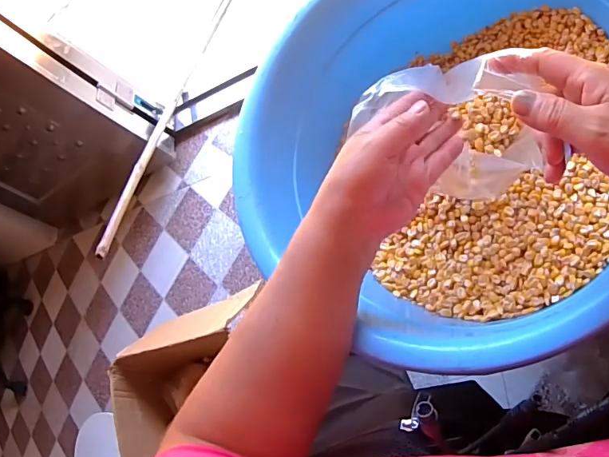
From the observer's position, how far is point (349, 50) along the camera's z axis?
0.546 m

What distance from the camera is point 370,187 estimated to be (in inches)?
14.12

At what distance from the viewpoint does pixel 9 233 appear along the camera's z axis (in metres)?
1.518

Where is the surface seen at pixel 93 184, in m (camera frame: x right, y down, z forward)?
(-0.678, -0.118, 1.462)

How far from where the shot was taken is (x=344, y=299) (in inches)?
14.19

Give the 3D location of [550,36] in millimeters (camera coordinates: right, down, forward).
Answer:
(274, -211, 468)

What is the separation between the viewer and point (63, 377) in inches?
52.87

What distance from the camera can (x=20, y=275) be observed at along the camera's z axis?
160.5 centimetres

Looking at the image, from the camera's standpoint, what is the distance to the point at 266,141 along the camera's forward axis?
0.502 metres

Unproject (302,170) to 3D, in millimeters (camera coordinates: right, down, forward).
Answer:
(-2, -62, 530)

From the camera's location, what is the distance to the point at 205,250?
3.881ft

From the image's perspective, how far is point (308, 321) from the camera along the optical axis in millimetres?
341
